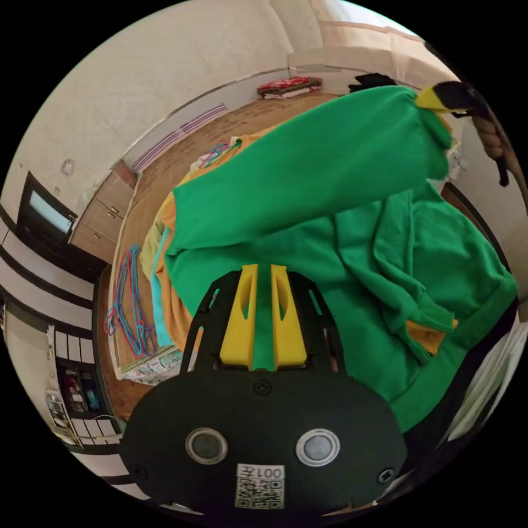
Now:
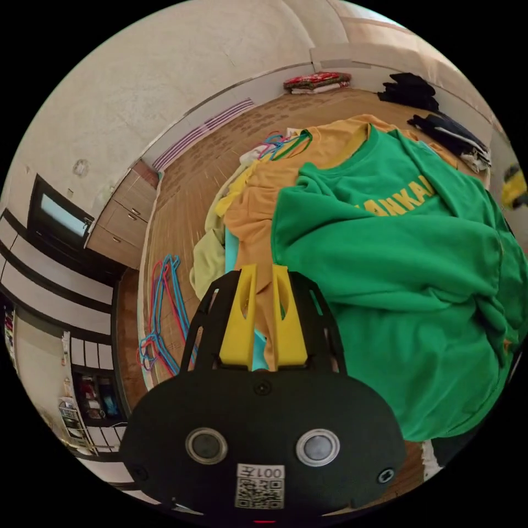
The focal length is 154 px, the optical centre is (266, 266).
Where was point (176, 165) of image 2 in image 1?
[153, 167]
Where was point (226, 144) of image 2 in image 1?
[192, 150]
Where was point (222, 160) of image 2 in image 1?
[184, 165]
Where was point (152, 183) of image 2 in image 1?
[131, 184]
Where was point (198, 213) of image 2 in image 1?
[157, 211]
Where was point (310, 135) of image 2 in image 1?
[241, 143]
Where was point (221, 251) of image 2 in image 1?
[160, 238]
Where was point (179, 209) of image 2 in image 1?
[146, 208]
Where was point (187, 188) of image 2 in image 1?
[155, 190]
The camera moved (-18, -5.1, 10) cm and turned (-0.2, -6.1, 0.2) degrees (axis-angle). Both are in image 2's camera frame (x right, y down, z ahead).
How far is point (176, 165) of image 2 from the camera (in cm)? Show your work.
In image 1: (153, 167)
Lens distortion: too large to triangulate
Estimated depth ≈ 106.3 cm
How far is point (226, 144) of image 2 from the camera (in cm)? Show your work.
In image 1: (192, 150)
Lens distortion: too large to triangulate
Estimated depth ≈ 76.2 cm
